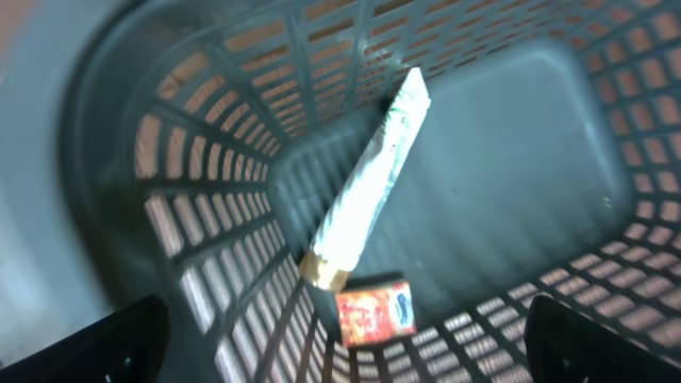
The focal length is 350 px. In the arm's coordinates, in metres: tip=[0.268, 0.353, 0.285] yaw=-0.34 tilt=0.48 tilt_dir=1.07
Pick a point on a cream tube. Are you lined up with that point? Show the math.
Cream tube: at (344, 232)
Spot straight below the gripper: (320, 232)
Error right in the image ≈ 0.021 m
Error up in the image ≈ 0.001 m
Image right, in the arm's axes = (cos(yaw), sin(yaw)) = (cos(-0.34), sin(-0.34)) = (0.943, -0.333)
Image up, in the arm's axes = (-sin(yaw), cos(yaw)) = (0.333, 0.943)
Move = error right × image right + error up × image up = 0.021 × (0.943, -0.333) + 0.001 × (0.333, 0.943) = (0.020, -0.006) m
New position = tip + move = (0.268, 0.353) + (0.020, -0.006) = (0.288, 0.347) m
Length of the move = √(0.020² + (-0.006)²) = 0.021 m
Lined up (within 0.02 m)? 0.021 ≥ 0.02, so no
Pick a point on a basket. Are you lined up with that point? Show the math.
Basket: at (216, 120)
Spot straight below the gripper: (320, 232)
Error right in the image ≈ -0.063 m
Error up in the image ≈ 0.076 m
Image right, in the arm's axes = (cos(yaw), sin(yaw)) = (cos(-0.34), sin(-0.34)) = (0.943, -0.333)
Image up, in the arm's axes = (-sin(yaw), cos(yaw)) = (0.333, 0.943)
Move = error right × image right + error up × image up = -0.063 × (0.943, -0.333) + 0.076 × (0.333, 0.943) = (-0.034, 0.093) m
New position = tip + move = (0.268, 0.353) + (-0.034, 0.093) = (0.234, 0.446) m
Length of the move = √((-0.034)² + 0.093²) = 0.099 m
Lined up (within 0.02 m)? 0.099 ≥ 0.02, so no
